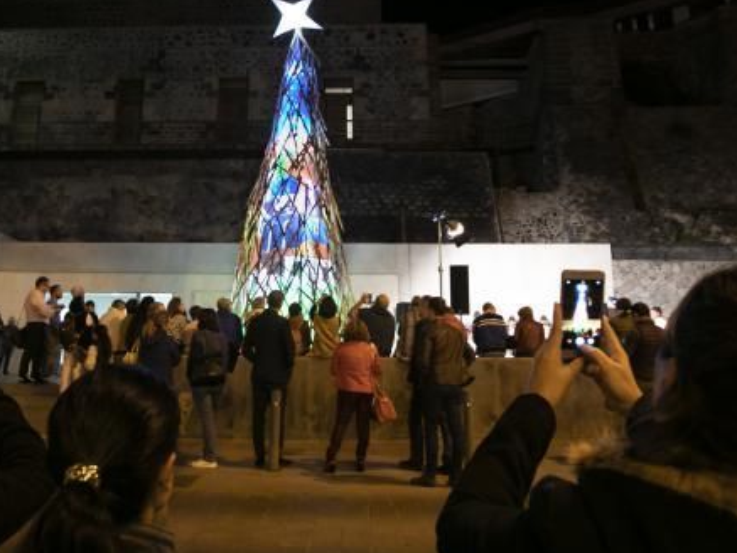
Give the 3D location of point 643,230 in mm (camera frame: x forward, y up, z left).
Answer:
(18415, 1224, -6926)

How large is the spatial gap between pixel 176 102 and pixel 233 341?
13.6 m

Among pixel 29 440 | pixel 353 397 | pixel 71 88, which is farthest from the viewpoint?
pixel 71 88

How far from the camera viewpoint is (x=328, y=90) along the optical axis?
20.7m

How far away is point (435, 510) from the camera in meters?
5.30

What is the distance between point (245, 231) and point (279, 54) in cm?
1150

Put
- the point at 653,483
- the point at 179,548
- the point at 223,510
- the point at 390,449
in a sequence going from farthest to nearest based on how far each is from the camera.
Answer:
the point at 390,449
the point at 223,510
the point at 179,548
the point at 653,483

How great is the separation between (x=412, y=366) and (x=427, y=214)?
1195cm

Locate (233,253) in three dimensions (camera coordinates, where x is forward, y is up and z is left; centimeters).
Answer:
(1561, 52, 305)

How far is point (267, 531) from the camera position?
15.3 feet

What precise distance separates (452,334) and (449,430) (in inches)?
33.3

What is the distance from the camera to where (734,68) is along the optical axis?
67.1 ft

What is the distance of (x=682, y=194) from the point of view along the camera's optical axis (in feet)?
63.6

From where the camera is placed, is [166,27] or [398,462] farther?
[166,27]

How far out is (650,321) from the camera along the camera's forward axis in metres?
6.75

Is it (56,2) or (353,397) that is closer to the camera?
(353,397)

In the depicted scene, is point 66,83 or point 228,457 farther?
point 66,83

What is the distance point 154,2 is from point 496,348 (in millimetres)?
18748

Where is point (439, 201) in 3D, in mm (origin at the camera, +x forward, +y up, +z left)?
(18269, 1965, -1800)

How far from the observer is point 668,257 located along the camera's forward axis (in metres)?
17.5

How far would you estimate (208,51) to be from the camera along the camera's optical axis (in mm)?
20624

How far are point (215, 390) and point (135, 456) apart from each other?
575 centimetres

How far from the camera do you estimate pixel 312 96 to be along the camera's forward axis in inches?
423
